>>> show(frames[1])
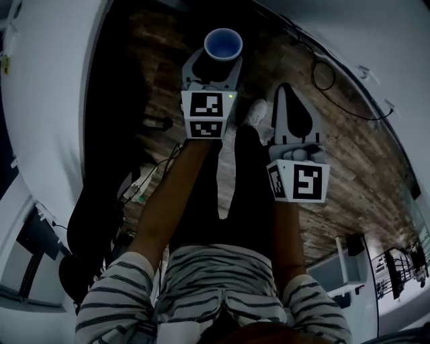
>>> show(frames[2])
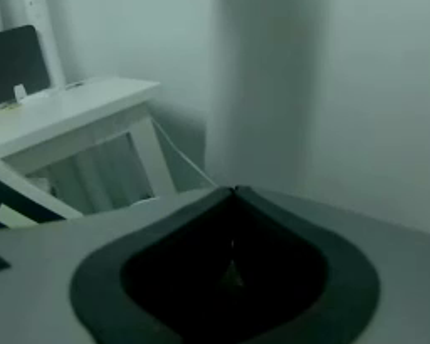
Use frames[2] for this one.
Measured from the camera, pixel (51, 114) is 45 centimeters away.
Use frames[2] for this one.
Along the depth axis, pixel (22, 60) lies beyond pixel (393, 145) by 40 centimeters.
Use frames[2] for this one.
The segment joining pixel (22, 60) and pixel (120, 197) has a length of 66 centimeters.
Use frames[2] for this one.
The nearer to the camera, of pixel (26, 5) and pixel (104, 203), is pixel (26, 5).
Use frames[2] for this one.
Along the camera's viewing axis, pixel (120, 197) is 114 centimeters out.
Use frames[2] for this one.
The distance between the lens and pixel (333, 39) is 29 centimeters.
